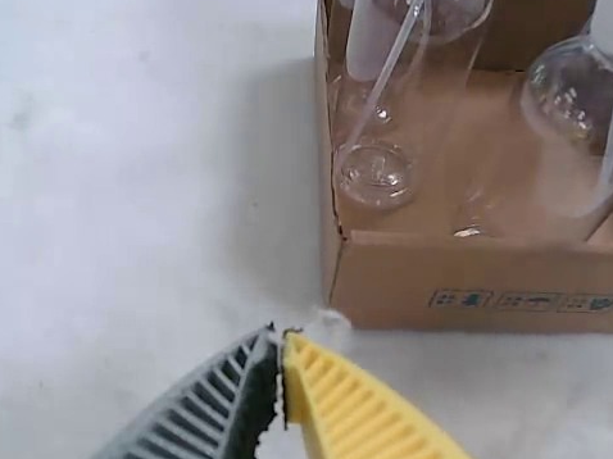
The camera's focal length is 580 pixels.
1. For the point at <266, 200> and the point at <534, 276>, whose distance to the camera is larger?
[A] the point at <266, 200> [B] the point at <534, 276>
[A]
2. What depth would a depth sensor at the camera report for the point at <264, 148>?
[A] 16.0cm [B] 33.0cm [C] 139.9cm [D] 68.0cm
[B]
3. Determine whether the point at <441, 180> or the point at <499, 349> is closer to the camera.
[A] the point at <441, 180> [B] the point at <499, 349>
[B]
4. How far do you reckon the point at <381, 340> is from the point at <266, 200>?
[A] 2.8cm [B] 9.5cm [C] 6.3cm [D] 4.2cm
[B]
